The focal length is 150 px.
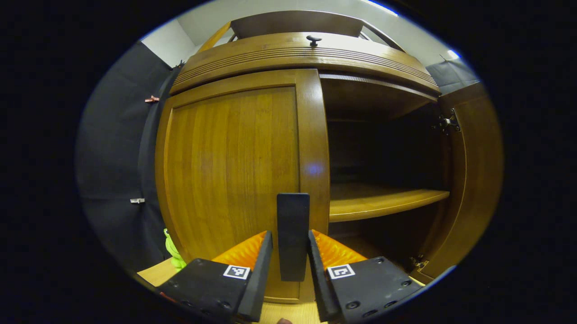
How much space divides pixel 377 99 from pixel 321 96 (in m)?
0.175

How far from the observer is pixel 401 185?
0.307 metres

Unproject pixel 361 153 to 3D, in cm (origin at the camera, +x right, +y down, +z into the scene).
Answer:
(30.2, -4.9, 53.5)

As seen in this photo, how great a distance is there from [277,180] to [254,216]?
0.064 meters

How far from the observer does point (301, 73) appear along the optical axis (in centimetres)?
16.8

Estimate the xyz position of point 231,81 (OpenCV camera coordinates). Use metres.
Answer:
(-0.085, -0.142, 0.174)

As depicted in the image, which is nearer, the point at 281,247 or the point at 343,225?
the point at 281,247

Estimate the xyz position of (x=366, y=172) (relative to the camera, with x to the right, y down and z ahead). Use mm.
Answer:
(328, 41, 536)

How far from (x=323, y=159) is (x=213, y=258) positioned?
267 millimetres

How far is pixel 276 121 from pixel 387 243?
52.6 cm

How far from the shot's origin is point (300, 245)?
0.127m

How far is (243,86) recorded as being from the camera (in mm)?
173

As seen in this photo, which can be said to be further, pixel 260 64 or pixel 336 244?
pixel 260 64

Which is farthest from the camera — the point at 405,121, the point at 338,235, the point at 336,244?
the point at 338,235

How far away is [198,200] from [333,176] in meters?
0.478

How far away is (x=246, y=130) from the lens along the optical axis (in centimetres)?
17.5

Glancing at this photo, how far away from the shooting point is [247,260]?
8.1 centimetres

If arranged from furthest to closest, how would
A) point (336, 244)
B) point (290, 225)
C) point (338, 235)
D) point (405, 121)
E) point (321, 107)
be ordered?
point (338, 235) > point (405, 121) > point (321, 107) > point (290, 225) > point (336, 244)

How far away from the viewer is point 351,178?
0.536 meters

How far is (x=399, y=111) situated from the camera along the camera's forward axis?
28.6 cm

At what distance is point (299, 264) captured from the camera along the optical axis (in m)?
0.127

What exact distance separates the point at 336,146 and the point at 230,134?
0.450 meters
